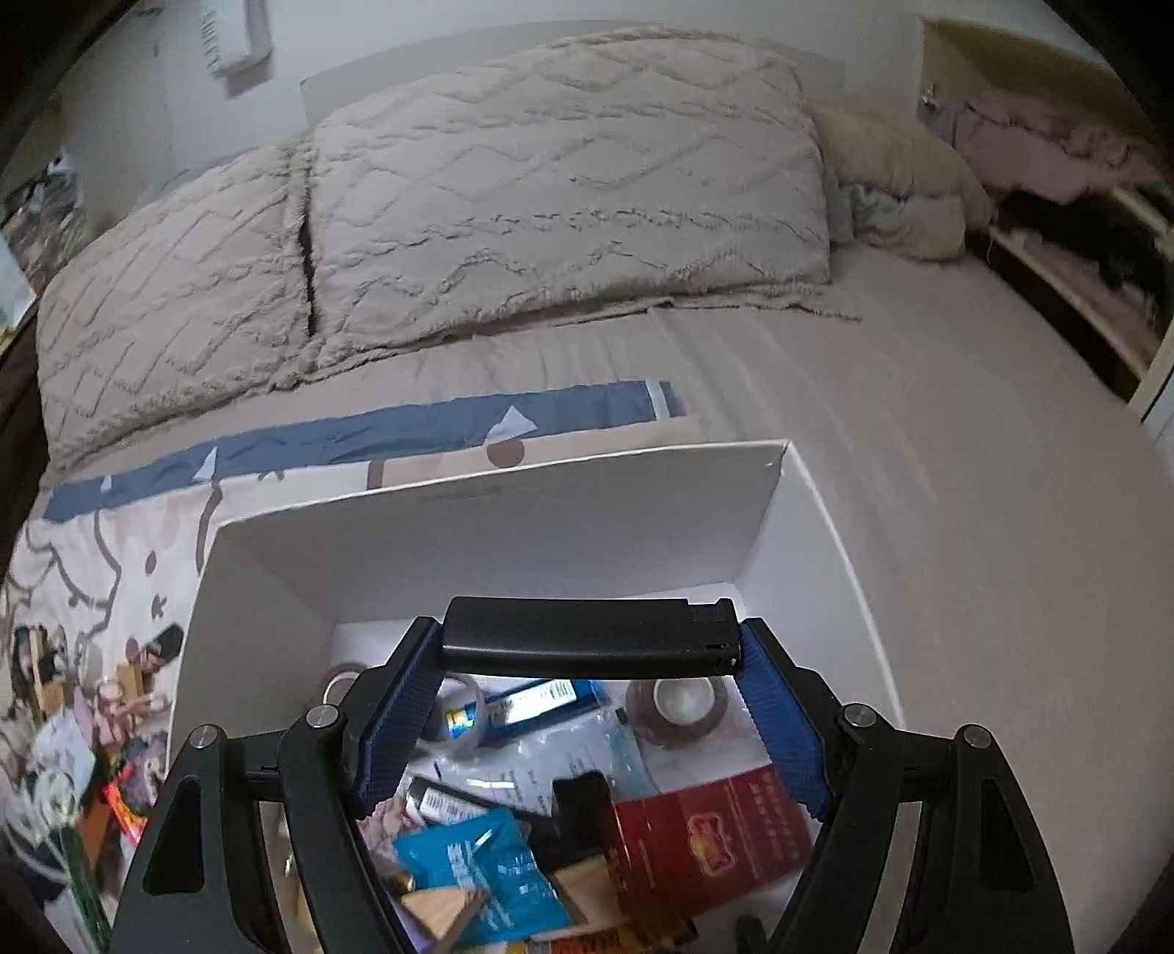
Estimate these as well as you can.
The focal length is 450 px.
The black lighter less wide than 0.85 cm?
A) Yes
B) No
B) No
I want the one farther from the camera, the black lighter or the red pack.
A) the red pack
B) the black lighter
A) the red pack
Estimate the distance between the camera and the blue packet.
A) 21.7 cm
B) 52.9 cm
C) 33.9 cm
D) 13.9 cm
D) 13.9 cm
